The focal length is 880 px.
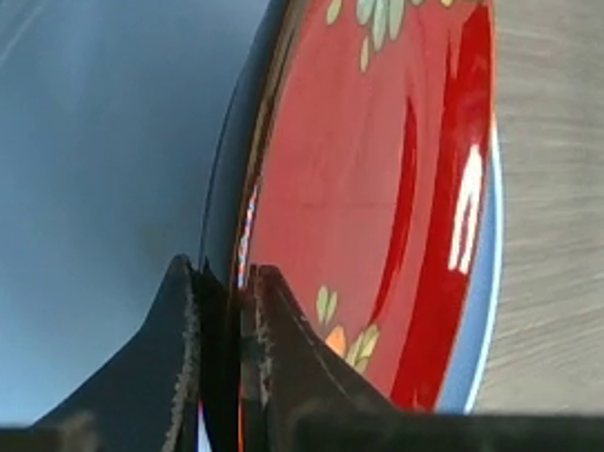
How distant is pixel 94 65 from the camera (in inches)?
7.60

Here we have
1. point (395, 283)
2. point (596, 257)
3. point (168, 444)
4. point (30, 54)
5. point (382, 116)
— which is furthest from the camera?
point (596, 257)

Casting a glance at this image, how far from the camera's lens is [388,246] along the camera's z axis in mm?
222

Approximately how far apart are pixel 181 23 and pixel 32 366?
88mm

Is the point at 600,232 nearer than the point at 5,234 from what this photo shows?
No

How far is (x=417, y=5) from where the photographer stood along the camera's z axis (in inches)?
7.97

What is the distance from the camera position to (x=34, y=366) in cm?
18.9

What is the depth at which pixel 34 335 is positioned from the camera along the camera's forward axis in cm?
18.9

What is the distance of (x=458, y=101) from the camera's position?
22.9cm

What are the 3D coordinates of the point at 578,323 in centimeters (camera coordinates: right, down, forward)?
(12.3, 4.3, 40.3)

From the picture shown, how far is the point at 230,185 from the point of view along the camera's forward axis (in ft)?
0.435

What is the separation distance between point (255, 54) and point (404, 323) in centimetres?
11.4

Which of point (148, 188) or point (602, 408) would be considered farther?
point (602, 408)

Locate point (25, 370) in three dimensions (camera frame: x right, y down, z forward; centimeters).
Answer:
(-5.9, 3.1, 18.7)

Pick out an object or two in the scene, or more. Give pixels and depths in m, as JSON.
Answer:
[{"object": "blue plate", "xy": [70, 145], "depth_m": 0.191}, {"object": "red plate", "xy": [393, 145], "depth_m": 0.213}]

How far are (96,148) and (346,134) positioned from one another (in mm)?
57

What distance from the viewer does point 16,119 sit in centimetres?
17.9

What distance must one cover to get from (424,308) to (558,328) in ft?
0.555
